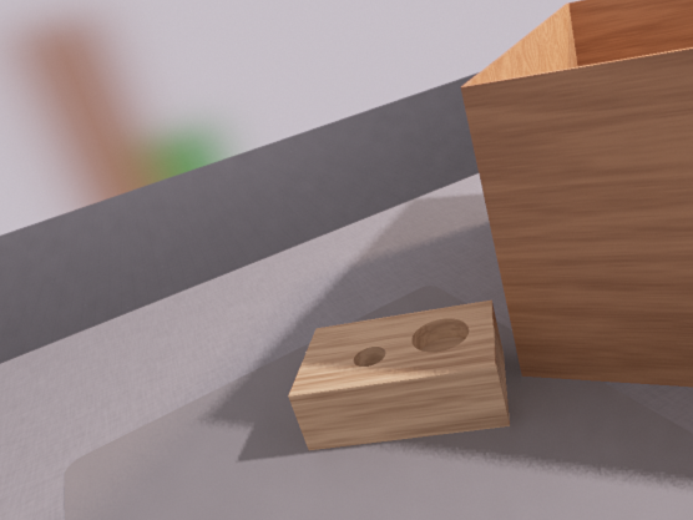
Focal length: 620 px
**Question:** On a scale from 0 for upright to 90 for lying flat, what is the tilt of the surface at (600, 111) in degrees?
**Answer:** 0

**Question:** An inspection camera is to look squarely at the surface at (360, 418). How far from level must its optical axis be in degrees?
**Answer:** 0

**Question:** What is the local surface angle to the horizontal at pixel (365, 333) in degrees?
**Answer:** 0

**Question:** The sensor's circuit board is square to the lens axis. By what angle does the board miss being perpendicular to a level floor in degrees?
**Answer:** 23

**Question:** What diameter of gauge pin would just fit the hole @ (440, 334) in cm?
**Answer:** 3

